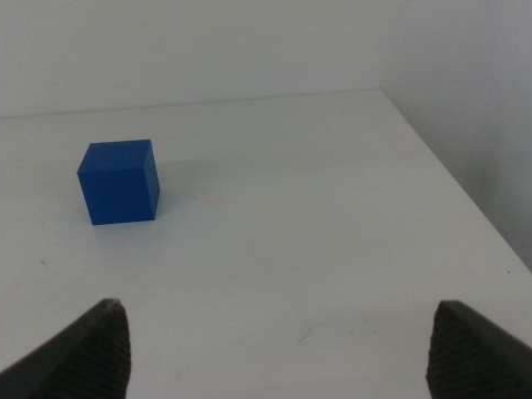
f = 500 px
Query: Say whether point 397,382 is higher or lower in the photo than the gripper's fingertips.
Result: Lower.
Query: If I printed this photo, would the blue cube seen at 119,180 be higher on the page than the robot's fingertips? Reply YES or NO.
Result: YES.
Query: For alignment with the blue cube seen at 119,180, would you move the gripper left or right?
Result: Left.
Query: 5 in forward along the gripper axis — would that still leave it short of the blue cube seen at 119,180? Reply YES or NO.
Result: YES.
